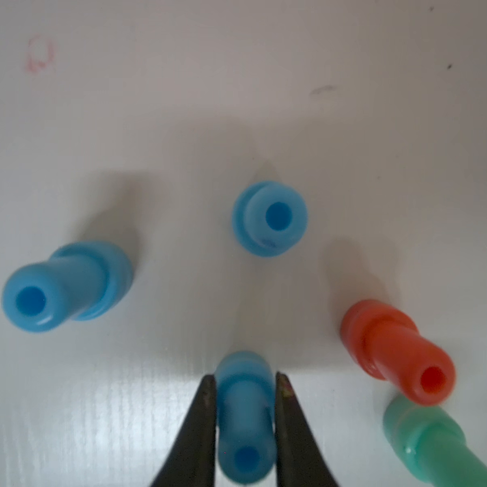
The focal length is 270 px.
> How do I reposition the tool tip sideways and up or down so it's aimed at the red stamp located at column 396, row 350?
5.1 centimetres to the right; 1.4 centimetres up
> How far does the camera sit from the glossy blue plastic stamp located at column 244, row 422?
8.2 centimetres
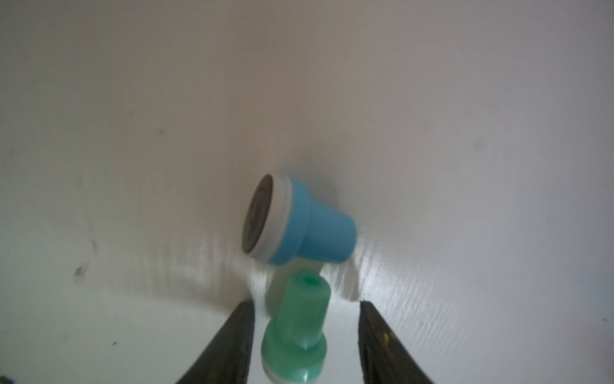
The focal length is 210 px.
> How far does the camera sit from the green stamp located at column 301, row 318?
7.8 centimetres
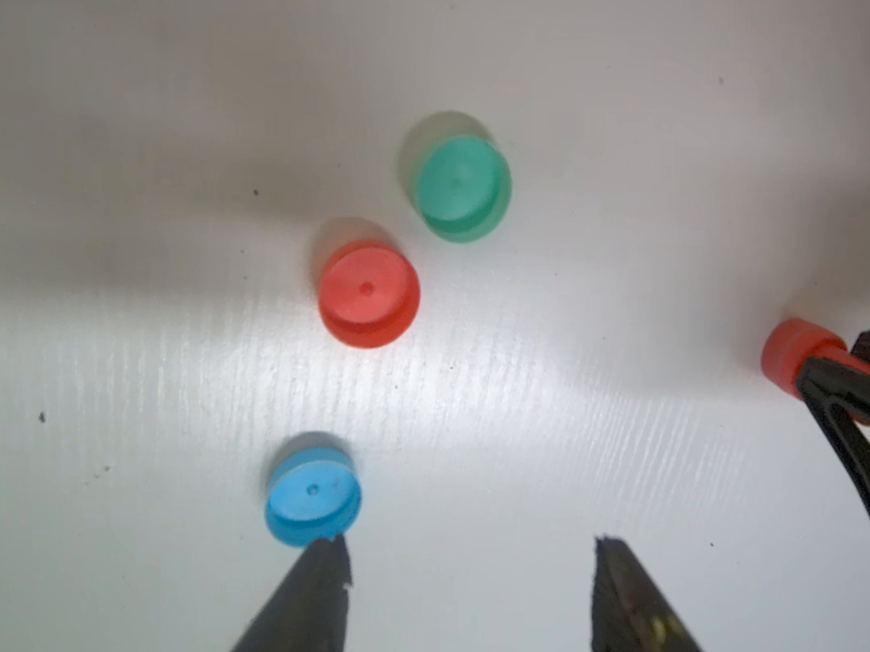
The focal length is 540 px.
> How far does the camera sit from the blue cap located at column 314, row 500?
15.5 centimetres
